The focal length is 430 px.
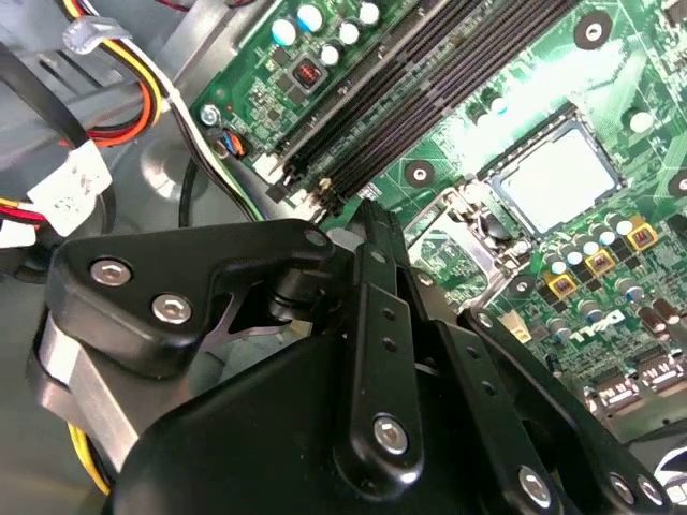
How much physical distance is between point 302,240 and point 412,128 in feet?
0.246

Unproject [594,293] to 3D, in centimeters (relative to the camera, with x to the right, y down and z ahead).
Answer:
(12.0, 1.8, 20.0)

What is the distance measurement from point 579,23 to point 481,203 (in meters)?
0.070

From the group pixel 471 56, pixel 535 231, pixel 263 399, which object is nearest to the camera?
pixel 263 399

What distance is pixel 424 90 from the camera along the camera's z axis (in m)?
0.151

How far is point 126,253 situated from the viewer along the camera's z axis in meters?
0.078

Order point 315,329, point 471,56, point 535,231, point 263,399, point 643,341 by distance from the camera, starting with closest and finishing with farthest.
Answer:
point 263,399
point 315,329
point 471,56
point 535,231
point 643,341

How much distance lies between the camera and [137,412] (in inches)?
2.55

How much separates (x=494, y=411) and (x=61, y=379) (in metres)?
0.079

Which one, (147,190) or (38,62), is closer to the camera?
(38,62)

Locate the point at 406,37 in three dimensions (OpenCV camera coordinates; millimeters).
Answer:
(20, -70, 135)

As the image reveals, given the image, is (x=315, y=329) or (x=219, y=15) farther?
(x=219, y=15)

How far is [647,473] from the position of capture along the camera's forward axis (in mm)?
88

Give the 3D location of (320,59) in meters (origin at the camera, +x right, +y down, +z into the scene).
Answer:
(-0.007, -0.066, 0.142)

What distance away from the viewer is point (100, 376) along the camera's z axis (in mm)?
67

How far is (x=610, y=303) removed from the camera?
0.202 meters

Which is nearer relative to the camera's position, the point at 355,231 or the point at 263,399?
the point at 263,399

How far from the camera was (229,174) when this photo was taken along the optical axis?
0.172 metres

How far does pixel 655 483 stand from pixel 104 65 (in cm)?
20.9

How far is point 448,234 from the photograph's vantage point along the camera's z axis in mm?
187

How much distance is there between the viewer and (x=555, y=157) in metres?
0.160

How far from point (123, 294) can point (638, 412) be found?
0.826ft

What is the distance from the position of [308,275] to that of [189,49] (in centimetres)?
10.8
